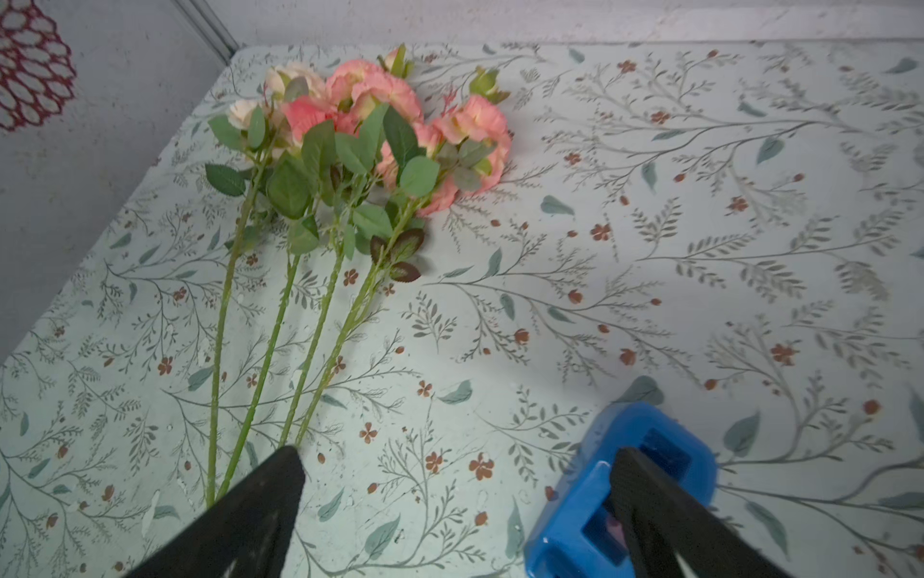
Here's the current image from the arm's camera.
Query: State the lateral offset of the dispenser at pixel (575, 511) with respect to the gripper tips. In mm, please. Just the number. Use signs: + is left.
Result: -66
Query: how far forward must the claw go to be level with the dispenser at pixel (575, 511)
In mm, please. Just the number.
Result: 49
